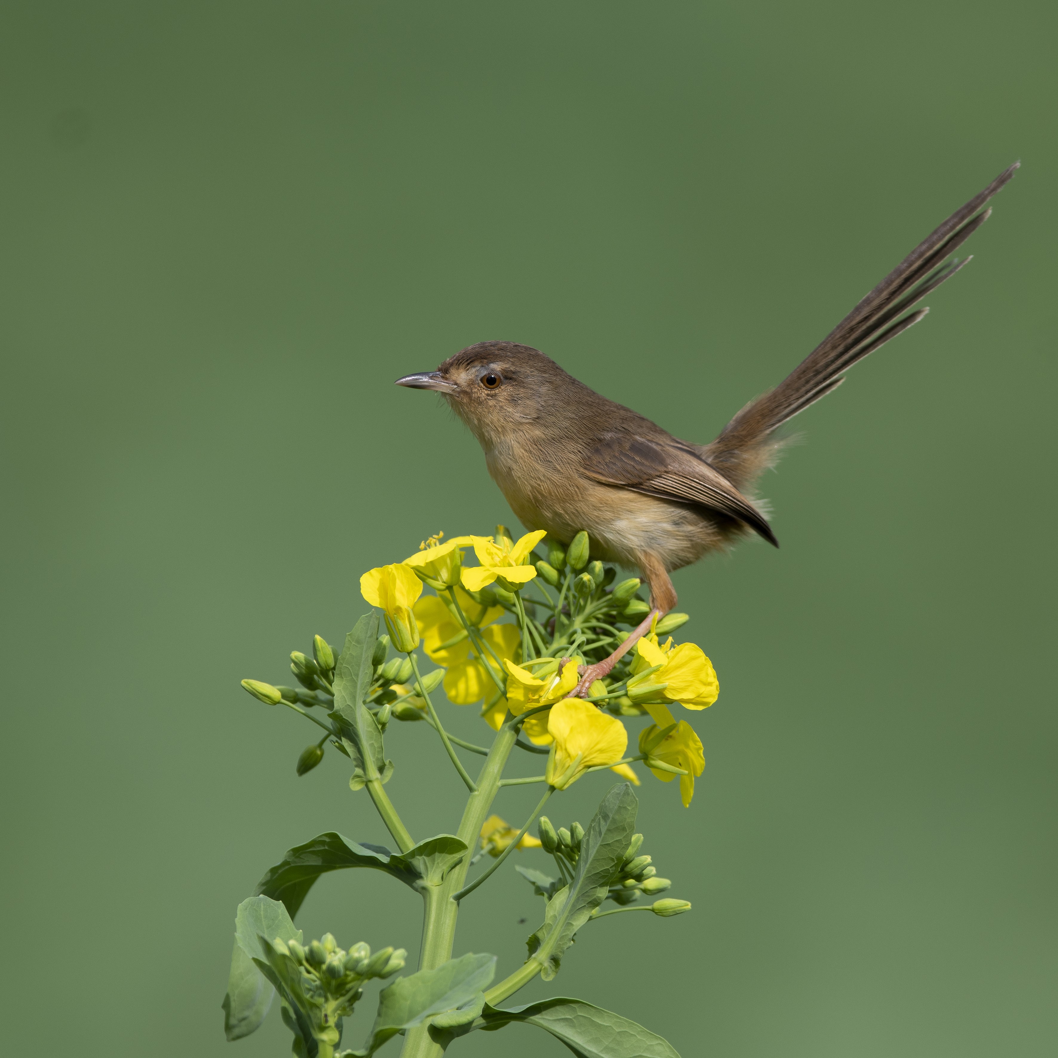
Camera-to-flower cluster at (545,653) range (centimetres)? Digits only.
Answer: 17
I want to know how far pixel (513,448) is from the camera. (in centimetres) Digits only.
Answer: 23
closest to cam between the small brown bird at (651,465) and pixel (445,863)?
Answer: pixel (445,863)
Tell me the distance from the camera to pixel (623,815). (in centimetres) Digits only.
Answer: 15
